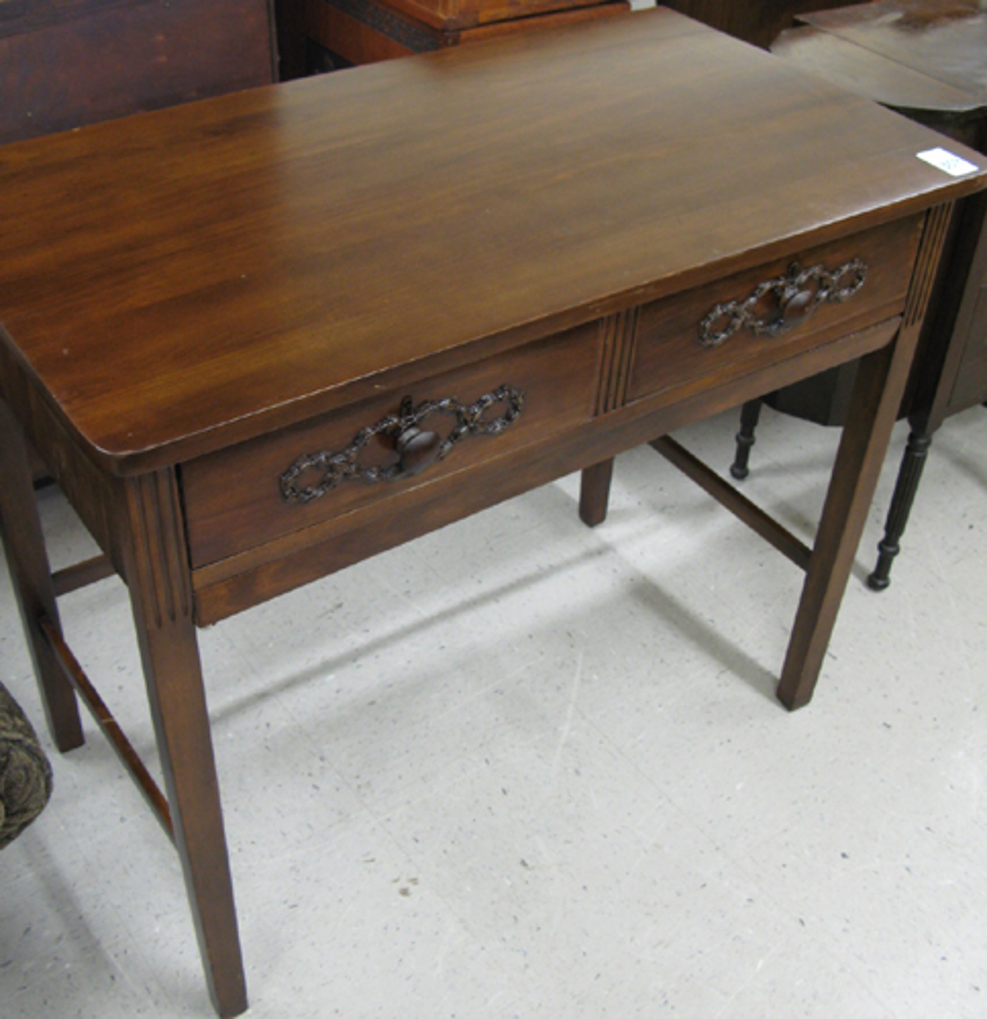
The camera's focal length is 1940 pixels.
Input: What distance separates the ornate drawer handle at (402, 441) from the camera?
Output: 5.5 ft
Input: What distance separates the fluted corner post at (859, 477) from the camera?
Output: 7.1 ft
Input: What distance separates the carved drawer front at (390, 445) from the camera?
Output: 5.5 ft
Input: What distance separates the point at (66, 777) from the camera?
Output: 7.3 ft
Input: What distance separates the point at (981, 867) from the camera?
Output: 7.2 ft
